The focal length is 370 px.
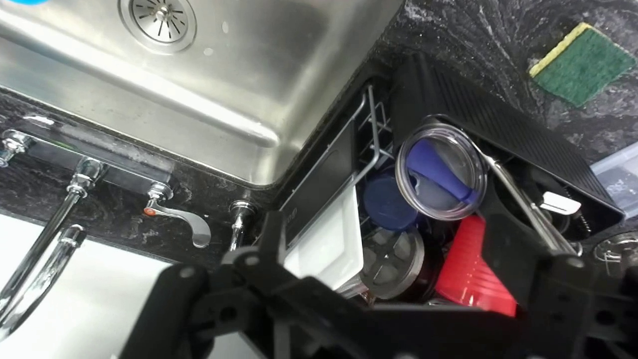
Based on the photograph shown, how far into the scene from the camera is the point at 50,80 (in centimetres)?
58.6

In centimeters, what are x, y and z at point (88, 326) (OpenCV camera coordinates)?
(-31.0, 19.6, 49.3)

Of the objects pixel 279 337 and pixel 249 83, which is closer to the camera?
pixel 279 337

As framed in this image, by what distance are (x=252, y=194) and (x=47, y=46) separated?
1.352ft

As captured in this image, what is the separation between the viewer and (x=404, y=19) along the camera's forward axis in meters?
0.40

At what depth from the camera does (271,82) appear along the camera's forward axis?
0.64m

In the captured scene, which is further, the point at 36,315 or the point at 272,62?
the point at 272,62

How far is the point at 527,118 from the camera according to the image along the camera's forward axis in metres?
0.45

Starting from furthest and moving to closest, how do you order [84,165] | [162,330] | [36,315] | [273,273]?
[84,165] → [36,315] → [273,273] → [162,330]

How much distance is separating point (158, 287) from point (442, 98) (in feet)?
1.02

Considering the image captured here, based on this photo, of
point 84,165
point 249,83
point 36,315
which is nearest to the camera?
point 36,315

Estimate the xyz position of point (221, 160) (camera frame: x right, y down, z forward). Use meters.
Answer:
(-0.172, -0.038, 0.647)

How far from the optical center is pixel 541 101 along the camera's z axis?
17.67 inches

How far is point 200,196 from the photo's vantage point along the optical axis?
653 millimetres

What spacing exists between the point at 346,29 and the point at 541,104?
27.9 centimetres

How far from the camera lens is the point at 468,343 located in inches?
3.30

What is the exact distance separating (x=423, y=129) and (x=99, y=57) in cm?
57.5

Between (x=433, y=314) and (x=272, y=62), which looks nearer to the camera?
(x=433, y=314)

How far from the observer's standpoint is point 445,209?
328 mm

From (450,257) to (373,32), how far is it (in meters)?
0.28

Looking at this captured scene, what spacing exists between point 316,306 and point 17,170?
0.70m

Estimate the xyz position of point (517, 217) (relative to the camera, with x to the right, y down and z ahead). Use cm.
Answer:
(17.3, 3.1, 31.9)

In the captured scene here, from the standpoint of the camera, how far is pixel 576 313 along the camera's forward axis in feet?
0.28
